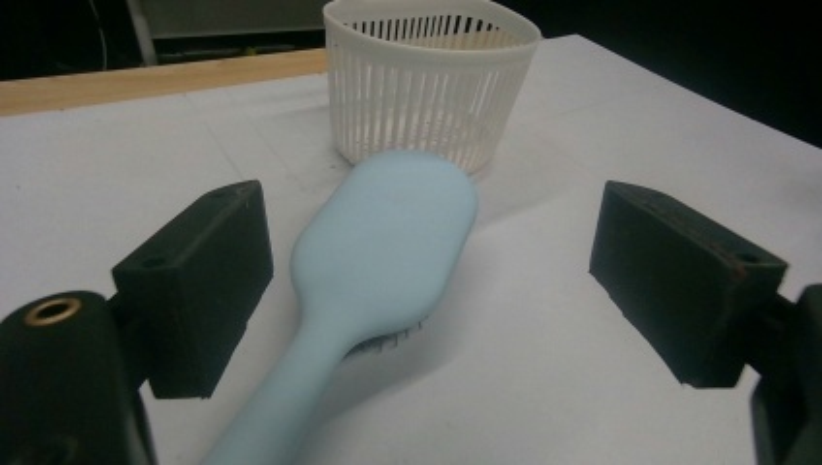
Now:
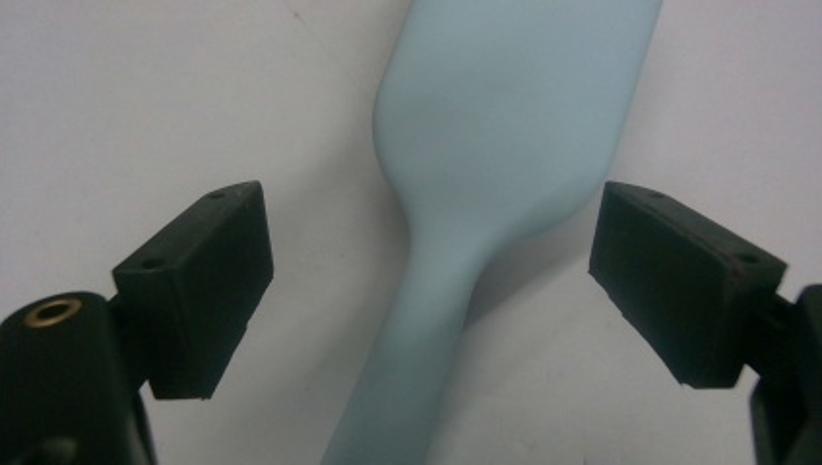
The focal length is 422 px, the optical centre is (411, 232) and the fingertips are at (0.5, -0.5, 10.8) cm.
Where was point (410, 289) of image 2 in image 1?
[290, 355]
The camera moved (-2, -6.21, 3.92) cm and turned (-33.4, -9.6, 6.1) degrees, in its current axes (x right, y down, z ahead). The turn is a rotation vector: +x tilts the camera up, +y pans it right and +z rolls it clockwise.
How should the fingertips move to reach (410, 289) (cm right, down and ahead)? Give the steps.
Same point in image 1: (290, 355)
Lens distortion: small
Corrected for the turn = (290, 355) rotated by (33.4, 9.6, -6.1) degrees = (366, 110)
Parallax in y = 110 − 289 = -179 px
Pixels from centre = 110 − 232 = -122 px
Depth = (focal length × move down − pixels from centre × move ahead) ÷ parallax = (422 × (-6.21) − (-122) × 3.92) ÷ (-179) = (-2620.62 − (-478.24)) ÷ (-179) = -2142.38 ÷ (-179) = 12.0 cm
Right of the camera = (x − centre x) × depth ÷ focal length = (410 − 411) × 12.0 ÷ 422 = 0.0 cm
Down from the camera = (y − centre y) × depth ÷ focal length = (289 − 232) × 12.0 ÷ 422 = 1.6 cm
From the fingertips = (right, down, depth) − fingertips = (0.0, 1.6, 12.0) − (0.5, -0.5, 10.8) = (-0.5, 2.1, 1.2) cm
Between the fingers? no
